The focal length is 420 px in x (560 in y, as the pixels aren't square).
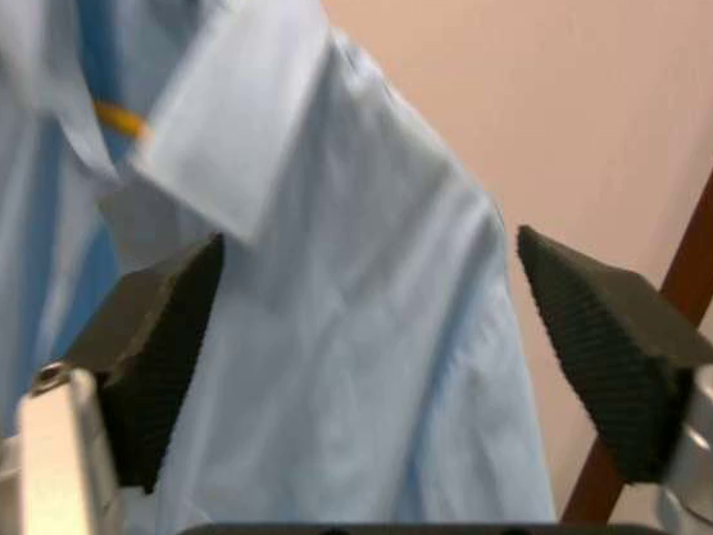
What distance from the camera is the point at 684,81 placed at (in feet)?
1.98

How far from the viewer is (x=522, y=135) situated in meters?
0.65

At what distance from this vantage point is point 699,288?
638 millimetres

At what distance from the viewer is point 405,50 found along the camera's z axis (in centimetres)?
64.6

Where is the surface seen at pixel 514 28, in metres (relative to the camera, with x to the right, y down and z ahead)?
(0.236, -0.268, 0.625)

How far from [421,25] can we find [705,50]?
0.39m

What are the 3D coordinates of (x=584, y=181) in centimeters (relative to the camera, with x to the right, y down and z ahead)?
(34.7, -9.9, 64.9)

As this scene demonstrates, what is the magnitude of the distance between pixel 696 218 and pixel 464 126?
350 millimetres

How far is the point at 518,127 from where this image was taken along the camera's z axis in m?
0.65

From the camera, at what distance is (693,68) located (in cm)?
59.9

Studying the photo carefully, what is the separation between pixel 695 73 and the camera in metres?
0.60

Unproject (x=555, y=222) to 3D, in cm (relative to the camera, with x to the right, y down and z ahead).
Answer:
(31.1, -5.3, 66.4)

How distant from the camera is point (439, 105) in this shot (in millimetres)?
657

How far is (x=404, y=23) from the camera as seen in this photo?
64.0 centimetres

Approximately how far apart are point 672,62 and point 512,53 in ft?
0.71

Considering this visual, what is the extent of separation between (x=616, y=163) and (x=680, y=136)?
0.279 feet

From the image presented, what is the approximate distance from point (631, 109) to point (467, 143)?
0.765ft

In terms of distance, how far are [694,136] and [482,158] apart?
0.955 ft
